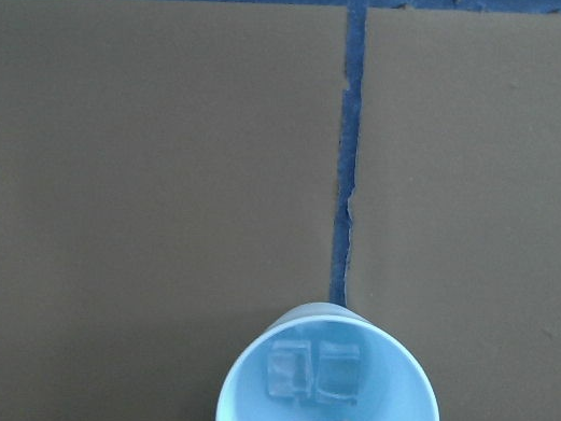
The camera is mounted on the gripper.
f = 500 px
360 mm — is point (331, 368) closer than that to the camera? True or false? True.
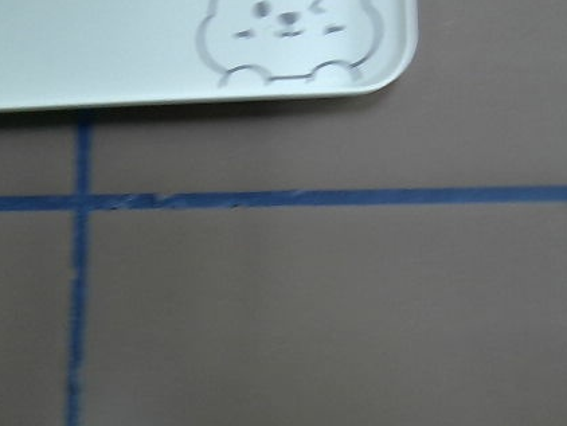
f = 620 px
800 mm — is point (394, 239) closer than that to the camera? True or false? True.
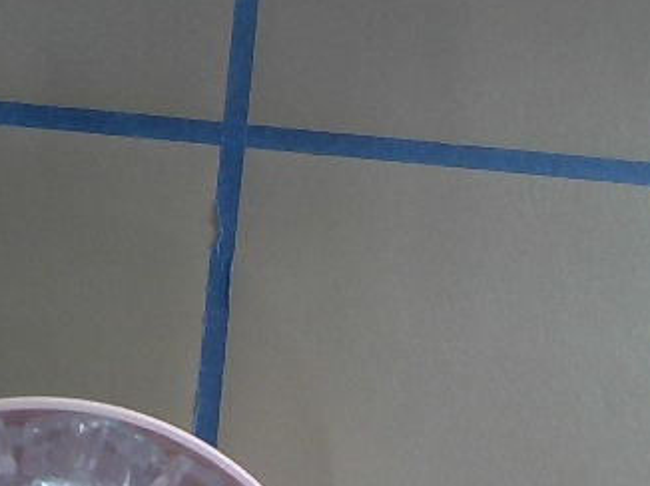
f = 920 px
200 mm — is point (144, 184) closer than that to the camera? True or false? False.
